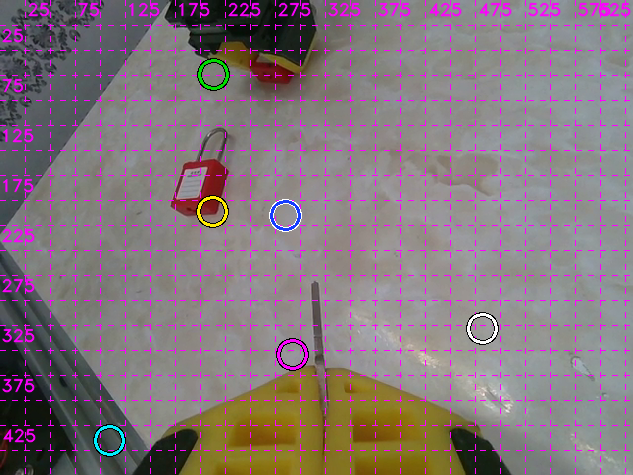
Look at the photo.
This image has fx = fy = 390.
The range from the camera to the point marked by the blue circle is 305 millimeters.
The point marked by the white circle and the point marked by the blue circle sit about 163 millimeters from each other.
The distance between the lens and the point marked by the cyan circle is 297 millimeters.
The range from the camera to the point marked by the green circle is 428 millimeters.
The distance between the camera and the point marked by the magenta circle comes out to 256 millimeters.
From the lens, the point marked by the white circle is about 212 millimeters away.
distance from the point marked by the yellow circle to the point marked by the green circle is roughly 184 millimeters
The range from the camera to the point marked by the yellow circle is 338 millimeters.
